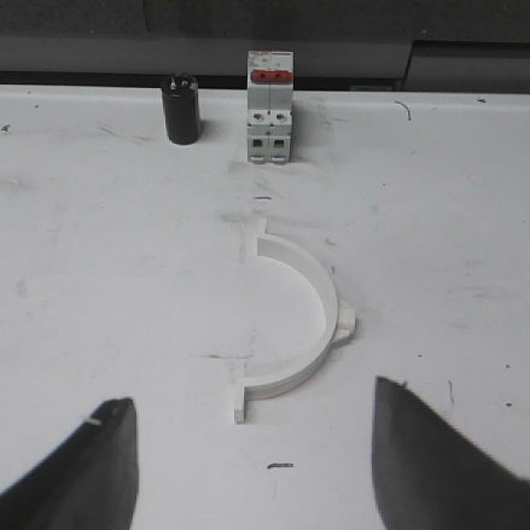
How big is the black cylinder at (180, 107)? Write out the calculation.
True size ≈ 5.7 cm
Edge pixels: (178, 74), (183, 144)
Size in pixels = √((183 − 178)² + (144 − 74)²) = 70 px
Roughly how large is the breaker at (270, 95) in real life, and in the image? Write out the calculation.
True size ≈ 8.5 cm
Edge pixels: (270, 51), (270, 161)
Size in pixels = 161 − 51 = 110 px
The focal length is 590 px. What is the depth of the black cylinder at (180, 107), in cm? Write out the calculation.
Depth = focal length × true size ÷ size in pixels = 590 × 5.7 ÷ 70 = 48.0 cm
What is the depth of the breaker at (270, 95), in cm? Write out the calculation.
Depth = focal length × true size ÷ size in pixels = 590 × 8.5 ÷ 110 = 45.6 cm
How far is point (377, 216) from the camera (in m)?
0.463
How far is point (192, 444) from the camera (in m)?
0.360
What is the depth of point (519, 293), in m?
0.421
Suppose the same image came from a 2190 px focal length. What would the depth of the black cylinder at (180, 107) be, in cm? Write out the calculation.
Depth = focal length × true size ÷ size in pixels = 2190 × 5.7 ÷ 70 = 178.3 cm
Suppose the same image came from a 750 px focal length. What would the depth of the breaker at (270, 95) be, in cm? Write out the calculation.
Depth = focal length × true size ÷ size in pixels = 750 × 8.5 ÷ 110 = 58.0 cm
